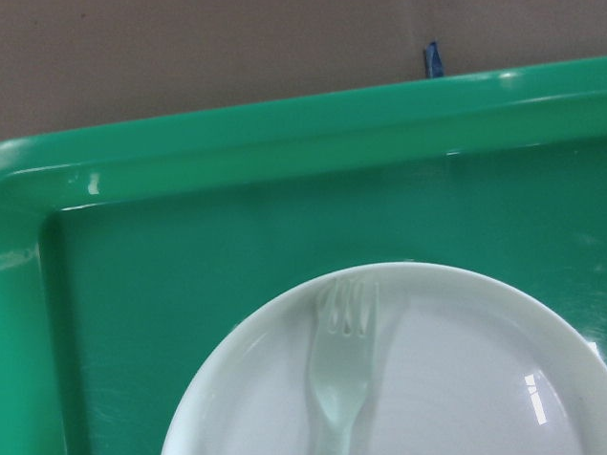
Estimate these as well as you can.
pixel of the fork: <344, 379>
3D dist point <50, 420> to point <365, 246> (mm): 148
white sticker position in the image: not in this picture
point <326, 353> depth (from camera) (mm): 179
